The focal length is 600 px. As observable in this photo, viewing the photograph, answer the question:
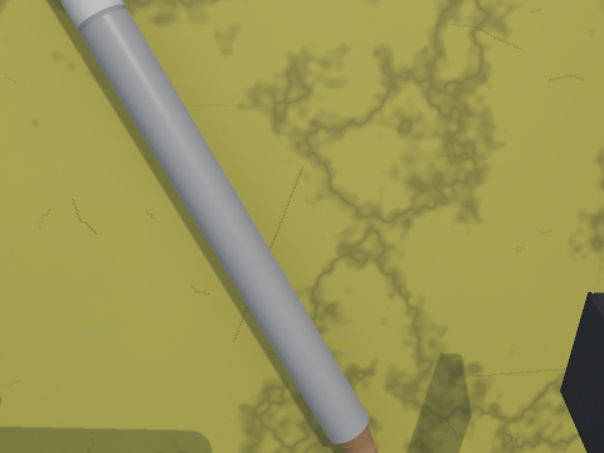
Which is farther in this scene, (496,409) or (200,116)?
(496,409)

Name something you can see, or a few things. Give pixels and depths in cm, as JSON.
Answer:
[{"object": "pen", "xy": [220, 217], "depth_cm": 12.1}]

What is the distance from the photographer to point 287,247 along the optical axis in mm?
135

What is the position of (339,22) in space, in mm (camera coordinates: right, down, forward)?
(8, -44, 131)

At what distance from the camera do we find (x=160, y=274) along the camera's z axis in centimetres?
13.1

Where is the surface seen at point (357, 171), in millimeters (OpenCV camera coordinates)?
(13, -12, 135)

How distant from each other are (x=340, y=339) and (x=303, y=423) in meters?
0.022

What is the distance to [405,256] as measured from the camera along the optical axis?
14.0cm

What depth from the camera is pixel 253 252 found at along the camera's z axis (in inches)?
4.87

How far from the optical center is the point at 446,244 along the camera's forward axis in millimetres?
141

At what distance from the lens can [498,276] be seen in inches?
5.68

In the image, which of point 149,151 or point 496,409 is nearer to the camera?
point 149,151

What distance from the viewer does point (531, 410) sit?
150mm

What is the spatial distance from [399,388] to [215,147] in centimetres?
7.1

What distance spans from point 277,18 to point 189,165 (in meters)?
0.038

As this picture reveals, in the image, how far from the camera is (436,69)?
0.444 feet
